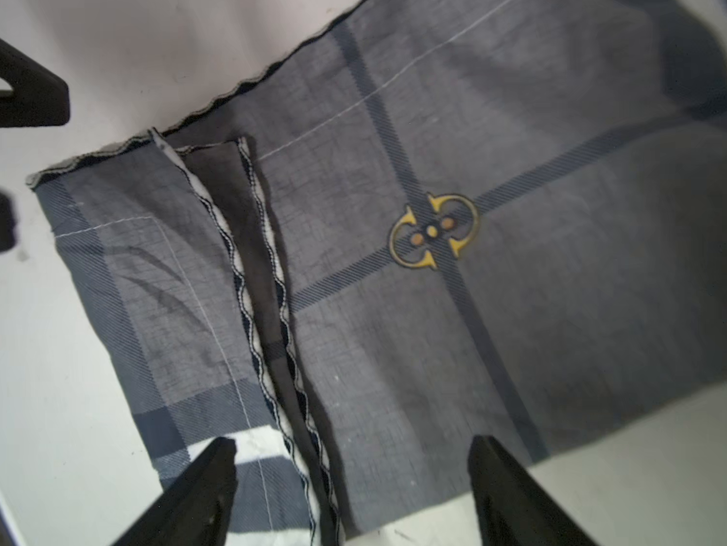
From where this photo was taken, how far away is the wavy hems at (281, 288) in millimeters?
155 millimeters.

